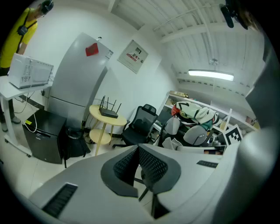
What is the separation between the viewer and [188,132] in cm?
31.0

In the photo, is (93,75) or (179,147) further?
(93,75)

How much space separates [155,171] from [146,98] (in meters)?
1.72

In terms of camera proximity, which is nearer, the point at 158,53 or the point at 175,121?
the point at 175,121

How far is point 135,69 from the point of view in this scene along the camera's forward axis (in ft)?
4.17

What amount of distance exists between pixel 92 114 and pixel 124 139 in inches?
27.33

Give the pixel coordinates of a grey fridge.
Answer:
[79, 83]

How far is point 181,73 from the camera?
2.43 meters

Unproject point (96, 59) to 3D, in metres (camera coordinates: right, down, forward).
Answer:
(-0.531, -0.643, 0.606)

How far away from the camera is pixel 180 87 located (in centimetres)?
287.2

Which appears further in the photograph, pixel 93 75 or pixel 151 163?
pixel 93 75

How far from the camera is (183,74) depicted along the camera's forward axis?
236.2 cm

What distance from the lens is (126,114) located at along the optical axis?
1.58 meters

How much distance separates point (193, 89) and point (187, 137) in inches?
126.94

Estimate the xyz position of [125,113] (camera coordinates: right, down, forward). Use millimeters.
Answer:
(-322, 72, 1552)

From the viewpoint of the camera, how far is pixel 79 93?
651 millimetres

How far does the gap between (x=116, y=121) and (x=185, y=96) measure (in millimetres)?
2264

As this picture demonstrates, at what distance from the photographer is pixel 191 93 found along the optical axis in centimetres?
268.0
